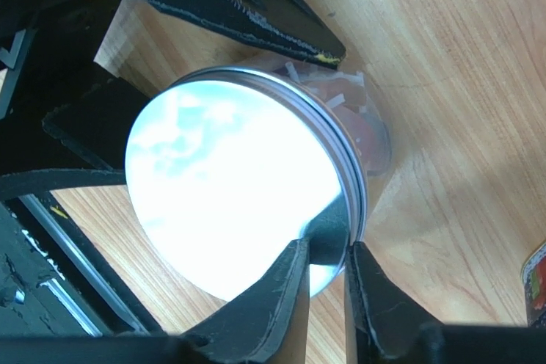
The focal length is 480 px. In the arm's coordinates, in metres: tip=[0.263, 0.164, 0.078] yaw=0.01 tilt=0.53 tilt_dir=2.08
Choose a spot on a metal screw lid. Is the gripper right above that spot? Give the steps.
Metal screw lid: at (229, 183)
Going straight down, the gripper lands at: (322, 252)
Error right in the picture ≈ -0.031 m
Error up in the picture ≈ 0.020 m
Picture right, in the arm's axes = (cos(yaw), sin(yaw)) = (cos(0.01), sin(0.01)) = (1.000, 0.010)
Picture up, in the arm's axes = (-sin(yaw), cos(yaw)) = (-0.010, 1.000)
Move = error right × picture right + error up × picture up = -0.031 × (1.000, 0.010) + 0.020 × (-0.010, 1.000) = (-0.031, 0.020) m
New position = tip + move = (0.263, 0.164) + (-0.031, 0.020) = (0.232, 0.184) m
Length of the move = √((-0.031)² + 0.020²) = 0.037 m
Lined up (within 0.02 m)? 0.037 ≥ 0.02, so no
